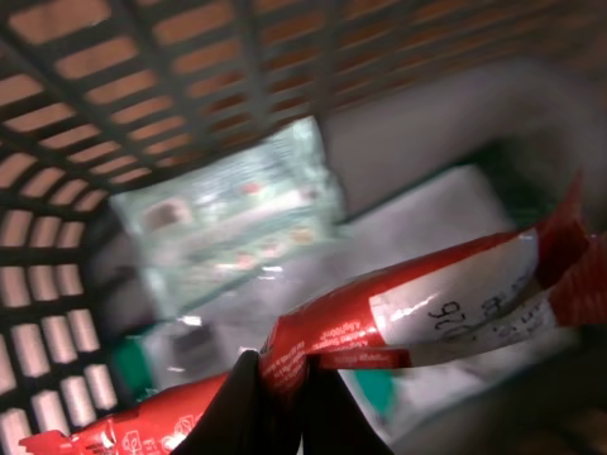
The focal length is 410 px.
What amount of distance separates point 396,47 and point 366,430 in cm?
20.6

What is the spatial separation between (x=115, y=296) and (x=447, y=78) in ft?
0.865

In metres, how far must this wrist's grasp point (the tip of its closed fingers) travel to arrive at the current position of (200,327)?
0.173

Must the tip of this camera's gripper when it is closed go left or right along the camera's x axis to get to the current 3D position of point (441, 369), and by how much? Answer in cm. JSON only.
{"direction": "right", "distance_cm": 9.5}

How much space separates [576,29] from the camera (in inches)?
10.35

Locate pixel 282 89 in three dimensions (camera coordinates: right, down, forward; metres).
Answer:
(-0.011, -0.072, 0.215)

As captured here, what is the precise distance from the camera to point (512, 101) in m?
0.289

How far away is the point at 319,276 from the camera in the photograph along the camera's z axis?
258 mm

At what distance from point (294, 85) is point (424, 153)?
0.110m

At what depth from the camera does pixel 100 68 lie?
5.84 inches

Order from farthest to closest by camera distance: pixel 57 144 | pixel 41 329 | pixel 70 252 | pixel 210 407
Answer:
pixel 70 252
pixel 41 329
pixel 57 144
pixel 210 407

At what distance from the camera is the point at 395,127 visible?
27.9 cm

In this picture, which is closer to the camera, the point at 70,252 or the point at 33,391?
the point at 33,391

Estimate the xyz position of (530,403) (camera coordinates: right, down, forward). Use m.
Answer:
(0.143, 0.111, 0.267)

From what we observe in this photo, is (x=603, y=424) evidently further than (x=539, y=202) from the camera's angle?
No

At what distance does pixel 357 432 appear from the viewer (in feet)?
0.196

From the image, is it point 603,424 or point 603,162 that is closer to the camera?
point 603,424

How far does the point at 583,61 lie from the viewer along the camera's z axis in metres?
0.277

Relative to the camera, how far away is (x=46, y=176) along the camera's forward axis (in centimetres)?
19.8

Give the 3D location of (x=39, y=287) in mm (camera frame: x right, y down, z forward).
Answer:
(-142, 32, 211)

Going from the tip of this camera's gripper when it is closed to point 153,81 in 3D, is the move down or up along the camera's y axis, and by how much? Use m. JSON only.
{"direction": "up", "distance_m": 0.095}

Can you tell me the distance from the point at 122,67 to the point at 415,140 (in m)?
0.192

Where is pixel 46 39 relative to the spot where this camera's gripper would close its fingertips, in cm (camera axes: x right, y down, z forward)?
(-7.5, -9.4, 3.1)

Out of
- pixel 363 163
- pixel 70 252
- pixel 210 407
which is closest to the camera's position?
pixel 210 407

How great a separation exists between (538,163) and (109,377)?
1.014ft

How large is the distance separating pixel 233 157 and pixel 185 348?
4.87 inches

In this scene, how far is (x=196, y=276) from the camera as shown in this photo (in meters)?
0.248
